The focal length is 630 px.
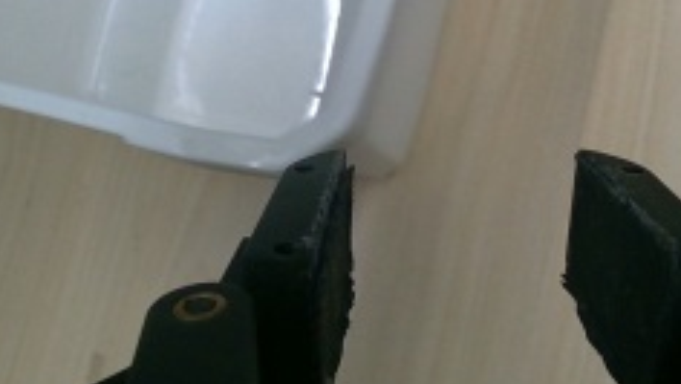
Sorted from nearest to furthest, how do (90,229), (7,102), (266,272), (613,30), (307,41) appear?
(266,272), (7,102), (613,30), (307,41), (90,229)

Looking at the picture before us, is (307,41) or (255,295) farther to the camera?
(307,41)

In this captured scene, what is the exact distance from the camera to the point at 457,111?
0.26 metres

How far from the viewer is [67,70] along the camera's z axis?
11.72 inches

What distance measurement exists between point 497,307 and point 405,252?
44mm

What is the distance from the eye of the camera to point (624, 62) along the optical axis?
0.24m

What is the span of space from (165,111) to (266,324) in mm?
236

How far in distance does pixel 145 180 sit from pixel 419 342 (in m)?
0.14

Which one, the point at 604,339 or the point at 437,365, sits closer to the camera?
the point at 604,339

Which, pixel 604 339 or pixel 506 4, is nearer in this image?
pixel 604 339

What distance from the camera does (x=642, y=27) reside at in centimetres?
24.3

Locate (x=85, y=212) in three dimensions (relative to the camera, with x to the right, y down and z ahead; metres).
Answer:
(-0.116, 0.009, 0.302)

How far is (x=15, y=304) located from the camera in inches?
12.14

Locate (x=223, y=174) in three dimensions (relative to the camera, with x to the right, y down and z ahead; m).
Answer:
(-0.051, -0.008, 0.286)

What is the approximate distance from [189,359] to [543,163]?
0.21 meters

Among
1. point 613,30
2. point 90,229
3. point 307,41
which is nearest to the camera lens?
point 613,30

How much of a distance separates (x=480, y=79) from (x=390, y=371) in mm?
127

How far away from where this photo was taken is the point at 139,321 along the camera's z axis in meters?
0.29

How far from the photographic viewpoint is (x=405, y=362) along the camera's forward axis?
0.26 metres

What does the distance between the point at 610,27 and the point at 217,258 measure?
0.19m

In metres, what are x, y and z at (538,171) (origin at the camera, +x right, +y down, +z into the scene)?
(0.081, -0.008, 0.250)

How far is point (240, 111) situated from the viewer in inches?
11.26

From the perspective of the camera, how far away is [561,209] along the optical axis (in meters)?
0.25
